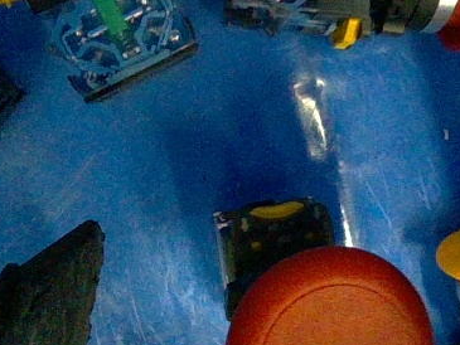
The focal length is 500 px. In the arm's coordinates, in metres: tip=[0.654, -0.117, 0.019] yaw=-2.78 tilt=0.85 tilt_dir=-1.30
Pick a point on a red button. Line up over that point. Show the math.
Red button: at (328, 343)
Going straight down, the gripper lands at: (305, 242)
Gap right in the picture ≈ 0.002 m
Gap up in the picture ≈ -0.018 m
Picture right, in the arm's axes = (cos(yaw), sin(yaw)) = (cos(-2.78), sin(-2.78)) = (-0.935, -0.354)
Picture up, in the arm's axes = (-sin(yaw), cos(yaw)) = (0.354, -0.935)
Move = gap right × picture right + gap up × picture up = 0.002 × (-0.935, -0.354) + (-0.018) × (0.354, -0.935) = (-0.008, 0.016) m
New position = tip + move = (0.654, -0.117) + (-0.008, 0.016) = (0.646, -0.101) m
Distance to move = √((-0.008)² + 0.016²) = 0.018 m
Lined up to begin with (within 0.02 m)? 0.018 < 0.02, so yes
